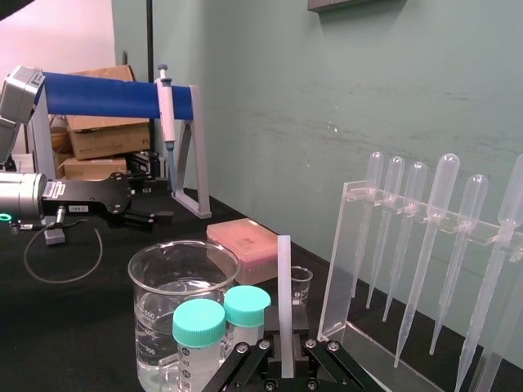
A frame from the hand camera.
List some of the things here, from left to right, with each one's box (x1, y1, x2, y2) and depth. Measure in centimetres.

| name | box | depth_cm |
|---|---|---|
| brown cardboard box | [62, 158, 127, 180] | 173.4 |
| brown cardboard box | [67, 65, 150, 159] | 176.3 |
| small glass beaker | [128, 240, 239, 392] | 31.2 |
| small glass beaker | [291, 266, 313, 305] | 42.9 |
| clear acrylic rack | [318, 180, 523, 392] | 36.9 |
| plastic transfer pipette | [351, 151, 383, 297] | 30.3 |
| plastic transfer pipette | [366, 156, 405, 309] | 28.8 |
| plastic transfer pipette | [382, 162, 427, 322] | 26.5 |
| plastic transfer pipette | [395, 154, 460, 368] | 24.0 |
| plastic transfer pipette | [429, 175, 489, 354] | 23.1 |
| plastic transfer pipette | [454, 155, 523, 391] | 22.2 |

